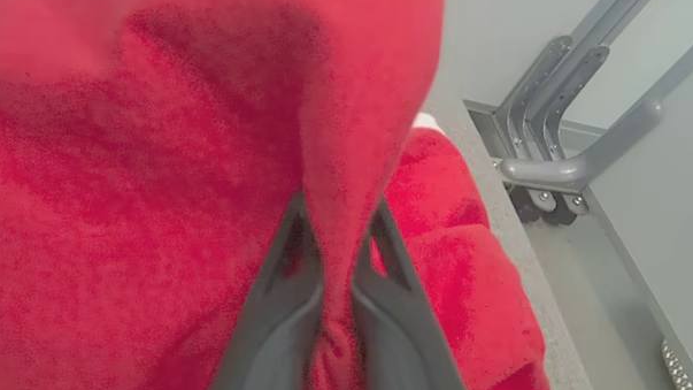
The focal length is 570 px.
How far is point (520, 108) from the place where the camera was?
0.91 m

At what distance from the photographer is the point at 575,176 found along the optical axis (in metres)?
0.86

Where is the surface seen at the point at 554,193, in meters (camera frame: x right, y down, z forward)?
(0.318, -0.004, 0.878)

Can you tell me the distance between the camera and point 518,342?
18.5cm

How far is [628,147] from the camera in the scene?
2.616ft

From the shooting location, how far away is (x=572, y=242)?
2.859 feet

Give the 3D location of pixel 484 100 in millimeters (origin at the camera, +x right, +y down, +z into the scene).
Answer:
(223, -154, 916)

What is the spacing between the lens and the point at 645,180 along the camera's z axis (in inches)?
30.17

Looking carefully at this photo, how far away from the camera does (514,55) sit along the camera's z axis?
85.1cm

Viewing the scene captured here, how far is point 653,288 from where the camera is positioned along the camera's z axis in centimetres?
72.5

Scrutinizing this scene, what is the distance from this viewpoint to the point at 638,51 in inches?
32.89
